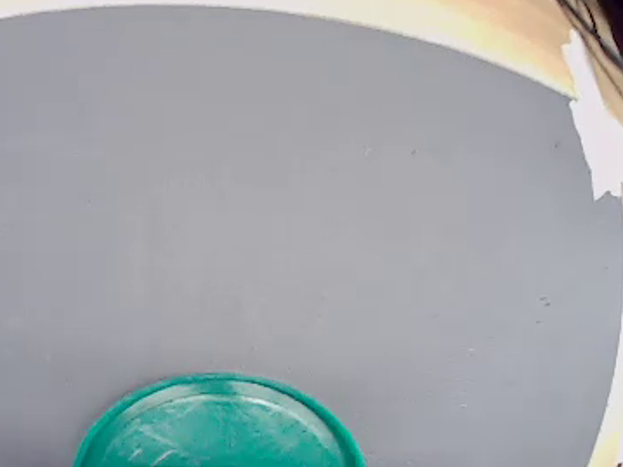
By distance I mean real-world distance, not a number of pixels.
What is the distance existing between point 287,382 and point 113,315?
0.051m

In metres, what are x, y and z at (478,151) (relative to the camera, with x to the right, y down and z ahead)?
(0.058, -0.027, 0.150)

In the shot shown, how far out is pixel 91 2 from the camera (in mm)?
136

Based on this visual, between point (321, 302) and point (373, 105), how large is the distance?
0.202 ft

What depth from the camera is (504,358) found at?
0.142 meters

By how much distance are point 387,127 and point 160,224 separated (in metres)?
0.073

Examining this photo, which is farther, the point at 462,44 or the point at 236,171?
the point at 462,44

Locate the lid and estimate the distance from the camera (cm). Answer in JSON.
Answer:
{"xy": [184, 455], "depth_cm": 11.7}

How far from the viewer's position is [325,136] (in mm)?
141

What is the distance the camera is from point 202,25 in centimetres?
14.0

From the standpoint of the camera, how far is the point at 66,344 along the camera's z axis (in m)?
0.121

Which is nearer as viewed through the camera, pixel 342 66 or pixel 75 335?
pixel 75 335

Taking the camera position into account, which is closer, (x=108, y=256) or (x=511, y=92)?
(x=108, y=256)

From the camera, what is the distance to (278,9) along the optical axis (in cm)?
14.6

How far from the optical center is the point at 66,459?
11.5 cm

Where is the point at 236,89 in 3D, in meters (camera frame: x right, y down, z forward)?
(-0.021, -0.042, 0.139)

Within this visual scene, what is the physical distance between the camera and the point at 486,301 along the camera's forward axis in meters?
0.143

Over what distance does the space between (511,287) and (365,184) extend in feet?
0.203
